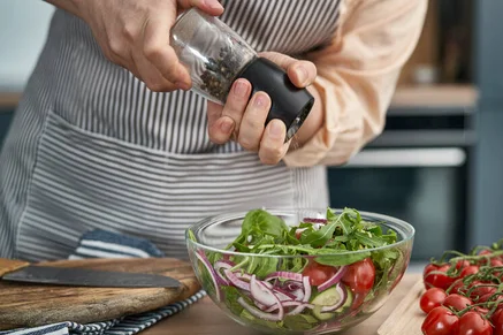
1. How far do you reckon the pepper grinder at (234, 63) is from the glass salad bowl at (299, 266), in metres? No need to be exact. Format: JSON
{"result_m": 0.22}
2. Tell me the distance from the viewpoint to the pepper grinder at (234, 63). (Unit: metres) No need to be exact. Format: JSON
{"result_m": 1.16}
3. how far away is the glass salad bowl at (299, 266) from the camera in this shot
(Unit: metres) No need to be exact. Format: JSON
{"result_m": 1.09}
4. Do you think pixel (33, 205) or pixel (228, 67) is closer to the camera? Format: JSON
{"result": "pixel (228, 67)"}
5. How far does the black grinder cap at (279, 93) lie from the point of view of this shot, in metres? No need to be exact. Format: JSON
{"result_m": 1.15}
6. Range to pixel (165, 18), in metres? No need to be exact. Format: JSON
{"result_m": 1.16}
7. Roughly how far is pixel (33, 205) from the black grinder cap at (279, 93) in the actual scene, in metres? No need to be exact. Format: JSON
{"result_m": 0.53}
